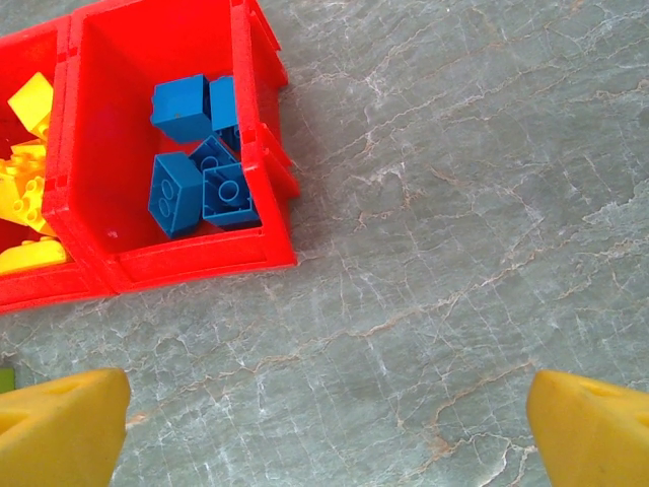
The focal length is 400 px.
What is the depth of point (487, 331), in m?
0.222
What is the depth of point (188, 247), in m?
0.228
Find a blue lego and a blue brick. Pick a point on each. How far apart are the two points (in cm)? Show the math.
Blue lego: pixel (181, 100), depth ≈ 27.2 cm
Blue brick: pixel (228, 207), depth ≈ 24.9 cm
Gap across the image ≈ 8.5 cm
Depth gap = 27.2 − 24.9 = 2.3 cm
Straight-line distance = √(gap across the image² + depth gap²) = √(8.5² + 2.3²) = 8.8 cm
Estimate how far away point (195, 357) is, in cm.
26.1
